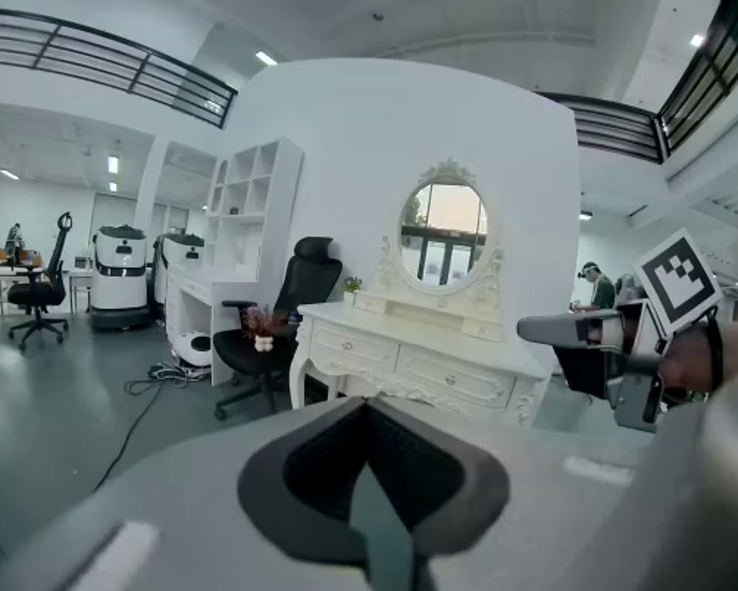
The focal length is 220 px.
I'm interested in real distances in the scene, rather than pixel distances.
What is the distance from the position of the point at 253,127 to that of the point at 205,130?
117.8cm

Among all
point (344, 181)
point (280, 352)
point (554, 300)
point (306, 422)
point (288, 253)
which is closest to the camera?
point (306, 422)

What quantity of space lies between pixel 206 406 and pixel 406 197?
167.4 centimetres

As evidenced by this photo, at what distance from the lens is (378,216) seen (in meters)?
1.269

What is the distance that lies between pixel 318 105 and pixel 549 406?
2.639 m

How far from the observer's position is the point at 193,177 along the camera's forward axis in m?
2.918

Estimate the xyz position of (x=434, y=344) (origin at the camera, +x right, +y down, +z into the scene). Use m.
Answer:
(0.224, 0.169, 0.737)

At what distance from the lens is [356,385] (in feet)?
4.295

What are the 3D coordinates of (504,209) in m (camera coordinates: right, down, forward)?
(0.646, -0.402, 0.919)

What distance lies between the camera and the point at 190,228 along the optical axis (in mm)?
3347

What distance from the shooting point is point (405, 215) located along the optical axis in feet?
3.789

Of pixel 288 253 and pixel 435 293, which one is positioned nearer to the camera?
pixel 435 293

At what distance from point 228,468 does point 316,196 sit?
170.8 cm

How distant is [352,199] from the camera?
136.3 cm

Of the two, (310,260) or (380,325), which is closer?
(380,325)

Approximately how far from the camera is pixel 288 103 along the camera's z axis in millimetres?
1719

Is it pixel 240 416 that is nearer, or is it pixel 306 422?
pixel 306 422

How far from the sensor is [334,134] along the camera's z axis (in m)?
1.427

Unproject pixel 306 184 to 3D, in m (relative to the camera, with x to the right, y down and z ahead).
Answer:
(-0.485, -0.868, 1.575)

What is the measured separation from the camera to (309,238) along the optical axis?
1.455m

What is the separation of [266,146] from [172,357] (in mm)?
1861

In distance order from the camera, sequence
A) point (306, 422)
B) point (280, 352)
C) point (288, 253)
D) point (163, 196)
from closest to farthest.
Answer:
point (306, 422), point (280, 352), point (288, 253), point (163, 196)

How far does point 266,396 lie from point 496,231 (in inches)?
59.64
